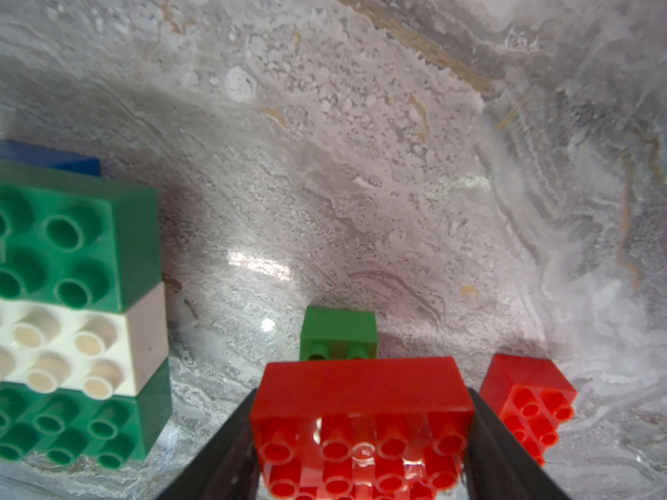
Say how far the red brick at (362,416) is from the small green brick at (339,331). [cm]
4.2 centimeters
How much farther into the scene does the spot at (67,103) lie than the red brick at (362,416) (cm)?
2.7 centimeters
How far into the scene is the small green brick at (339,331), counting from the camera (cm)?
11.8 centimeters
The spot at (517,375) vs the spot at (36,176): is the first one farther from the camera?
yes
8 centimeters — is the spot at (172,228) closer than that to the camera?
no
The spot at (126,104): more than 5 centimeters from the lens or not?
yes
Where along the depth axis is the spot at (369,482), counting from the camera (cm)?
8.5 centimeters
